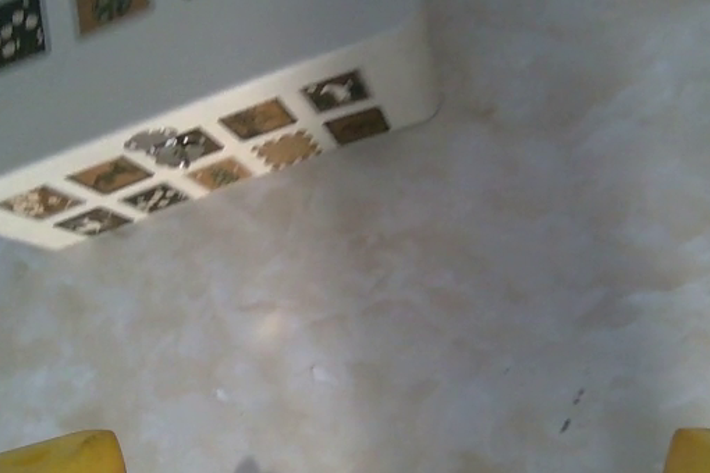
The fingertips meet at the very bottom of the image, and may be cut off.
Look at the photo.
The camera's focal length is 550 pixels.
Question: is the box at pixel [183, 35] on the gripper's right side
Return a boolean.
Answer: False

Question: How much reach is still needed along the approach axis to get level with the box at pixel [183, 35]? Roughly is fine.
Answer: Roughly 0.16 meters

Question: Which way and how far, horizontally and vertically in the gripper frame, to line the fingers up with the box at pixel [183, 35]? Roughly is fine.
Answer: Left by 0.08 meters and up by 0.06 meters

